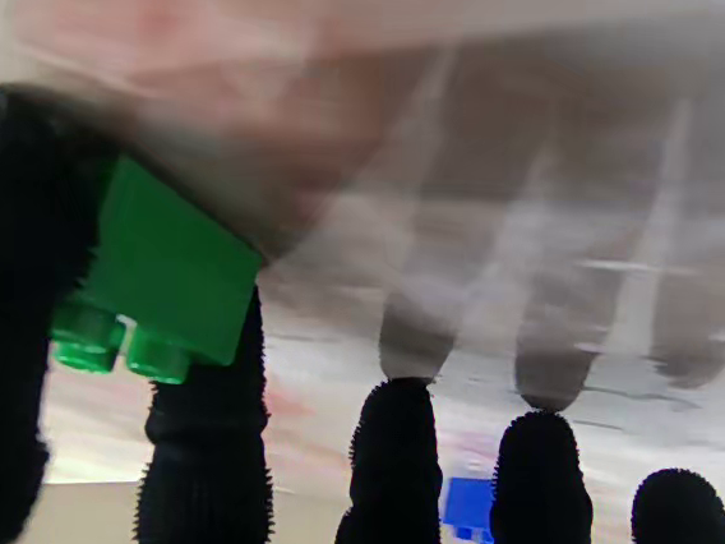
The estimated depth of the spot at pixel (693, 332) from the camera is 11 cm.
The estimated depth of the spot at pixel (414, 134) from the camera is 8 cm.
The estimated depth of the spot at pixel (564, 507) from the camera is 14 cm.
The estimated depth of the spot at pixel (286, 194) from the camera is 10 cm.
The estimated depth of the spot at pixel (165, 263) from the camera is 10 cm.
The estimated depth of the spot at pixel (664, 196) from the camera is 8 cm.
